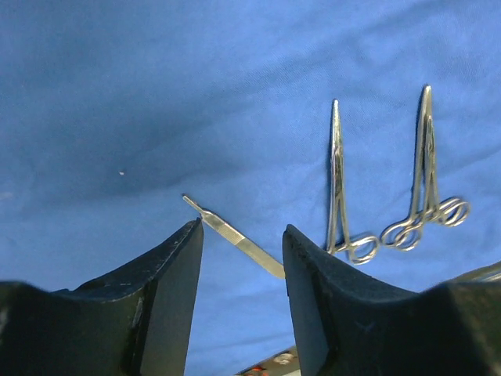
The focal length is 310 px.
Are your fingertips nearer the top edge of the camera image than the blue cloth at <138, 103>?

no

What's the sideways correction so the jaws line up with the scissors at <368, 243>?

right: 10 centimeters

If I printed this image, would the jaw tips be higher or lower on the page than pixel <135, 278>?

higher

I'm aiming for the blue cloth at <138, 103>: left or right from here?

left

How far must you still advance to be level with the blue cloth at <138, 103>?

4 centimeters

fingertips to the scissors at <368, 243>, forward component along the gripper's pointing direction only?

5 centimeters

